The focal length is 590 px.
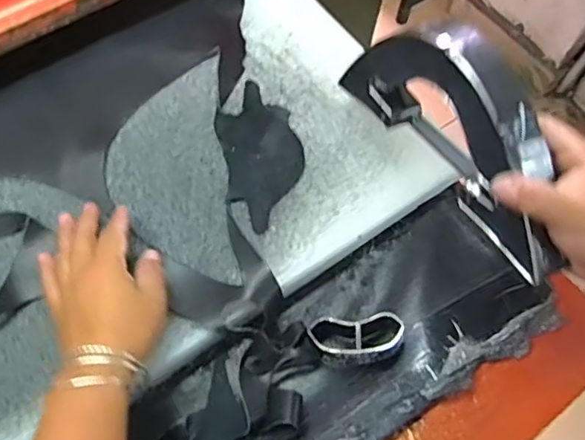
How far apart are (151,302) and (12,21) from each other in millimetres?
302

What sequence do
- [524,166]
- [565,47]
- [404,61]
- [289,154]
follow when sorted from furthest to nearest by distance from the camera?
[565,47] → [289,154] → [404,61] → [524,166]

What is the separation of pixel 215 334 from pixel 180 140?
7.78 inches

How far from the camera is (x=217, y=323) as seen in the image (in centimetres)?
49.0

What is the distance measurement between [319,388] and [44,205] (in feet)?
0.973

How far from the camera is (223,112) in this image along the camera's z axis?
58.7cm

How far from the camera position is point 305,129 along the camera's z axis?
0.591 meters

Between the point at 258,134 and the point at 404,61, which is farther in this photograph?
the point at 258,134

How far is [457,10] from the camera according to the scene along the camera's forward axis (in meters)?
2.046

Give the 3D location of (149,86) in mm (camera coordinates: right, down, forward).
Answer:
(-147, -137, 606)

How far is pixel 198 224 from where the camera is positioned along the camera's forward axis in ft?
1.764

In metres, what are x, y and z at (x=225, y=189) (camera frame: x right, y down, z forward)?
(-0.063, -0.029, 0.554)

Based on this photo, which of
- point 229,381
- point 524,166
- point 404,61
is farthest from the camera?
point 229,381

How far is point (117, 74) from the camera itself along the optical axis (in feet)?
2.012

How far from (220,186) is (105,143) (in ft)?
0.400

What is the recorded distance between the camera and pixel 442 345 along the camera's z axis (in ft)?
1.707

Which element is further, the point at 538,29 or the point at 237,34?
the point at 538,29

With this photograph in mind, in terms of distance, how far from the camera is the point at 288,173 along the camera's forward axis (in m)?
0.567

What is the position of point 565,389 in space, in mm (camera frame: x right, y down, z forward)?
(230, 142, 508)

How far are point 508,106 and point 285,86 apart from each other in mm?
271

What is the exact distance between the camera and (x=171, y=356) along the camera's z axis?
0.479m

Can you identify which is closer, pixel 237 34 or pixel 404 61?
pixel 404 61

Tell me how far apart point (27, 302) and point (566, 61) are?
6.184ft
